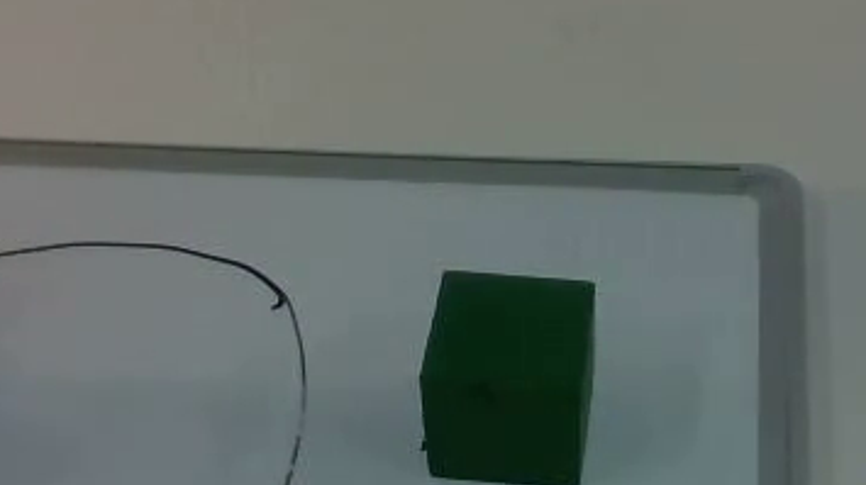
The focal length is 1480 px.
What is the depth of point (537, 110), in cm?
62.9
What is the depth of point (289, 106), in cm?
63.5
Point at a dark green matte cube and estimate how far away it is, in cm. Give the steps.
Location: (508, 352)
Edges: (497, 482), (515, 276)
Size in the image = √((515 − 497)² + (482 − 276)²) = 207 px
Real size ≈ 6.7 cm
Distance = focal length × real size / size in the image = 1480 × 6.7 / 207 = 47.9 cm
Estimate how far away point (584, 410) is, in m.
0.46
